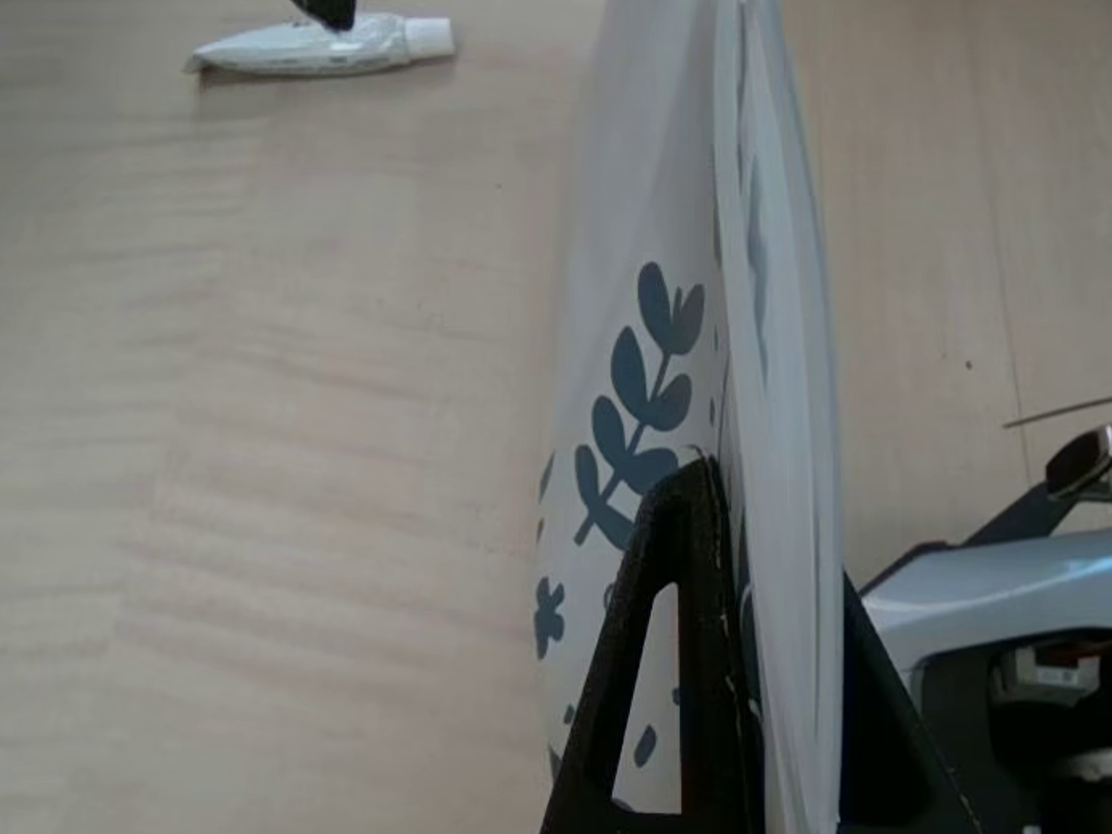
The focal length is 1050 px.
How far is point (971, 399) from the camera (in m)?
1.126
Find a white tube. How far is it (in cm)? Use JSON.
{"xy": [290, 49], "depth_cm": 28.7}
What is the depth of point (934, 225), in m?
1.226
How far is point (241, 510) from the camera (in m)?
0.235
